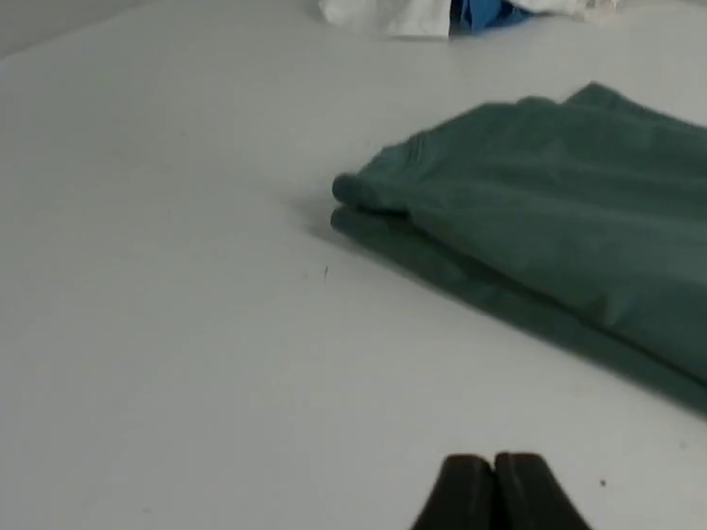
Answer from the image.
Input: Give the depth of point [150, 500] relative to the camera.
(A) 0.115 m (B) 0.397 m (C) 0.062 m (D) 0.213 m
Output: B
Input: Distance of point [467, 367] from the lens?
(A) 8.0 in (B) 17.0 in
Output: B
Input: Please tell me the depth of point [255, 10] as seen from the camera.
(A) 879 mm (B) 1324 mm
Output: A
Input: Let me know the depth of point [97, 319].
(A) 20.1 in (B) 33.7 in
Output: A
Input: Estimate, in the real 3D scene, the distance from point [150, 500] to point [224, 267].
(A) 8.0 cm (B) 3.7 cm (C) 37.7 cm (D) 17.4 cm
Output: D
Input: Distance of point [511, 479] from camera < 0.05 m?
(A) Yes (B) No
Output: B
